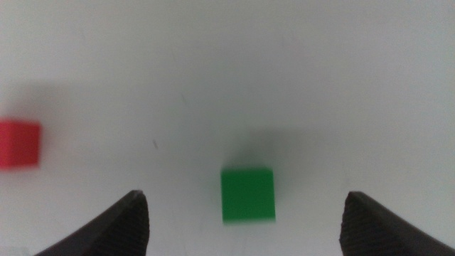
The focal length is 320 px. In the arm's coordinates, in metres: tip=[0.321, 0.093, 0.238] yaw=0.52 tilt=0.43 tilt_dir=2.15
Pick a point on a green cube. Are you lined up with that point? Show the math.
Green cube: pixel (247, 193)
Spot straight below the gripper: (240, 176)
Error right in the picture: about 0.007 m
Error up in the picture: about -0.017 m
Picture right, in the arm's axes = (cos(yaw), sin(yaw)) = (cos(0.52), sin(0.52)) = (0.868, 0.497)
Picture up, in the arm's axes = (-sin(yaw), cos(yaw)) = (-0.497, 0.868)
Move = error right * picture right + error up * picture up = 0.007 * (0.868, 0.497) + (-0.017) * (-0.497, 0.868) = (0.015, -0.011) m
Target = tip + move = (0.321, 0.093) + (0.015, -0.011) = (0.336, 0.082) m
Distance to move = sqrt(0.015^2 + (-0.011)^2) = 0.019 m
Lined up (within 0.02 m)? 0.019 < 0.02, so yes
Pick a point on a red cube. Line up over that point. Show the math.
Red cube: pixel (20, 144)
Spot straight below the gripper: (240, 176)
Error right in the picture: about -0.209 m
Error up in the picture: about 0.027 m
Picture right, in the arm's axes = (cos(yaw), sin(yaw)) = (cos(0.52), sin(0.52)) = (0.868, 0.497)
Picture up, in the arm's axes = (-sin(yaw), cos(yaw)) = (-0.497, 0.868)
Move = error right * picture right + error up * picture up = -0.209 * (0.868, 0.497) + 0.027 * (-0.497, 0.868) = (-0.195, -0.080) m
Target = tip + move = (0.321, 0.093) + (-0.195, -0.080) = (0.126, 0.013) m
Distance to move = sqrt((-0.195)^2 + (-0.080)^2) = 0.211 m
Already lined up (within 0.02 m)? 0.211 >= 0.02, so no
